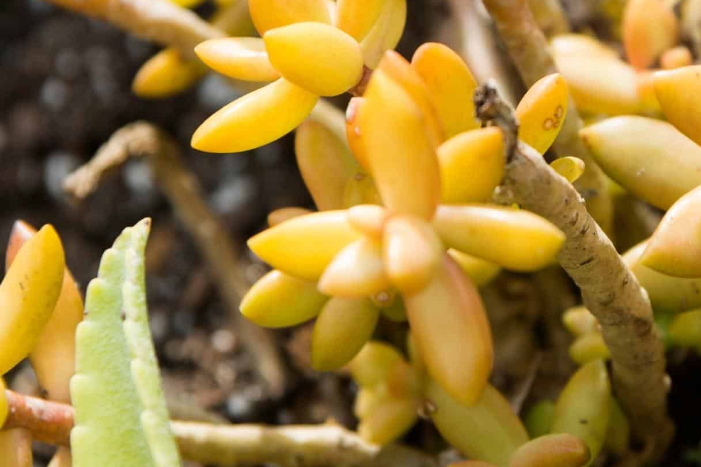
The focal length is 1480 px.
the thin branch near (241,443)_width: 0.3in.
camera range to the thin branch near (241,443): 10.7in.
